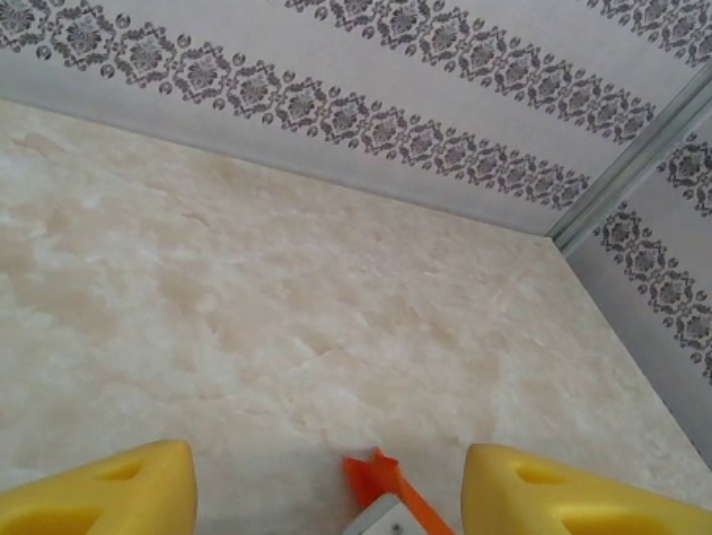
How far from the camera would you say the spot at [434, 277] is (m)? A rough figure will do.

0.72 metres, roughly.

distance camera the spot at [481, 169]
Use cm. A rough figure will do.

87 centimetres.

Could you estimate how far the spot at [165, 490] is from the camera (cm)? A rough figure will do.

I'd estimate 8 centimetres.

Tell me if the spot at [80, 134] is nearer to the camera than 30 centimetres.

no

